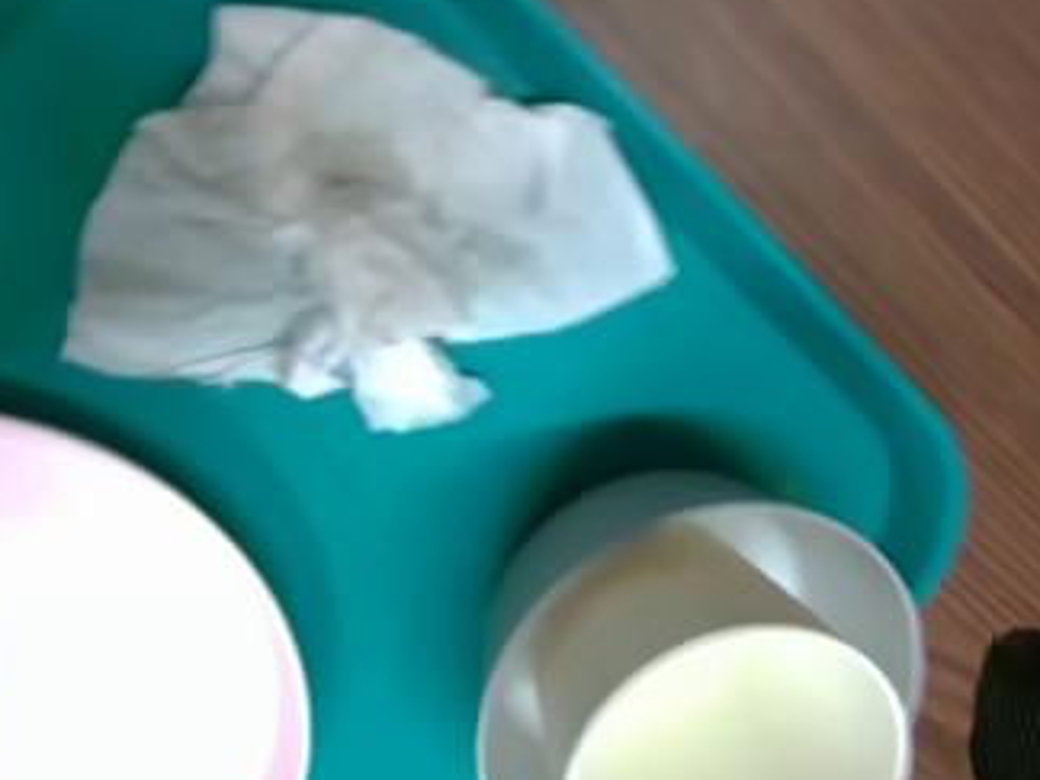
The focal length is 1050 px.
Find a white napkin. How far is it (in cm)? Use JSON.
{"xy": [354, 216], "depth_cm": 25.2}
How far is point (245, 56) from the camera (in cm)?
24.2
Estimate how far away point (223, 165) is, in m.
0.243
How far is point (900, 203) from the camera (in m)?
0.296
